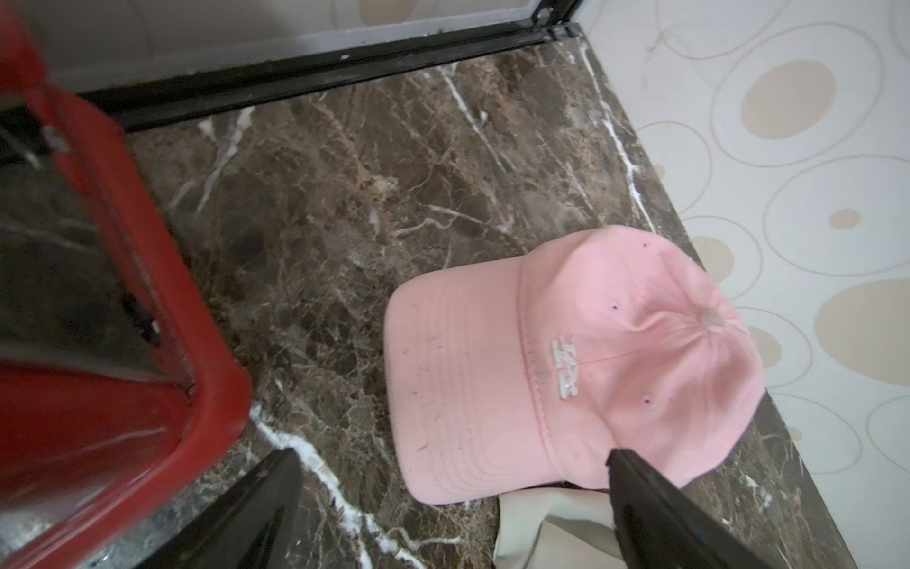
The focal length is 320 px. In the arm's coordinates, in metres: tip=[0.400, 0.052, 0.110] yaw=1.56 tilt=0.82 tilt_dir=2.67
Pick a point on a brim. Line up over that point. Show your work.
Brim: pixel (466, 427)
Spot straight below the gripper: (396, 430)
Gap right in the picture ≈ 0.034 m
Gap up in the picture ≈ -0.001 m
Picture right, in the arm's axes = (cos(yaw), sin(yaw)) = (cos(1.56), sin(1.56)) = (0.011, 1.000)
Picture up, in the arm's axes = (-sin(yaw), cos(yaw)) = (-1.000, 0.011)
Move = gap right × picture right + gap up × picture up = 0.034 × (0.011, 1.000) + (-0.001) × (-1.000, 0.011) = (0.001, 0.034) m
Goal = tip + move = (0.400, 0.052) + (0.001, 0.034) = (0.401, 0.086) m
Length of the move = √(0.001² + 0.034²) = 0.034 m
Lined up already (within 0.02 m)? 0.034 ≥ 0.02, so no
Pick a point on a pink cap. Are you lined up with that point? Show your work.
Pink cap: pixel (576, 350)
Spot straight below the gripper: (396, 430)
Gap right in the picture ≈ 0.100 m
Gap up in the picture ≈ 0.035 m
Picture right, in the arm's axes = (cos(yaw), sin(yaw)) = (cos(1.56), sin(1.56)) = (0.011, 1.000)
Picture up, in the arm's axes = (-sin(yaw), cos(yaw)) = (-1.000, 0.011)
Move = gap right × picture right + gap up × picture up = 0.100 × (0.011, 1.000) + 0.035 × (-1.000, 0.011) = (-0.034, 0.100) m
Goal = tip + move = (0.400, 0.052) + (-0.034, 0.100) = (0.366, 0.152) m
Length of the move = √((-0.034)² + 0.100²) = 0.106 m
Lined up (within 0.02 m)? 0.106 ≥ 0.02, so no
